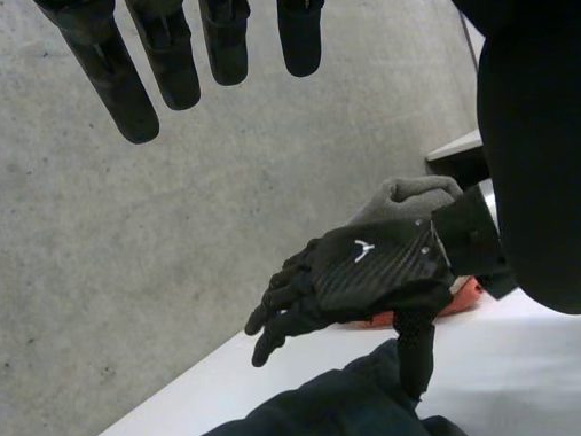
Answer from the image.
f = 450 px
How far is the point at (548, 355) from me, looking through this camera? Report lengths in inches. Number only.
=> 17.4
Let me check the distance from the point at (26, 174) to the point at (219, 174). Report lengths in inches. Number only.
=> 14.3
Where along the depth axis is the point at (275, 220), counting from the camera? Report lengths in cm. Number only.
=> 103.9
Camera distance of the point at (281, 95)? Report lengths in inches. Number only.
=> 45.0
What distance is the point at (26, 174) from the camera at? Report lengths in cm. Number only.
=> 66.2
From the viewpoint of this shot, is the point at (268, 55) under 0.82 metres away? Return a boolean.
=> False
